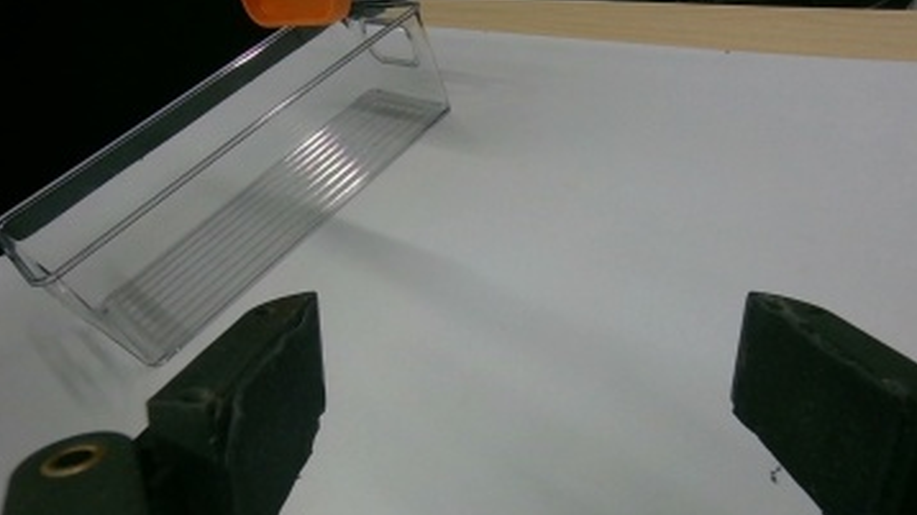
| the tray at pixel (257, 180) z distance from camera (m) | 0.39 |
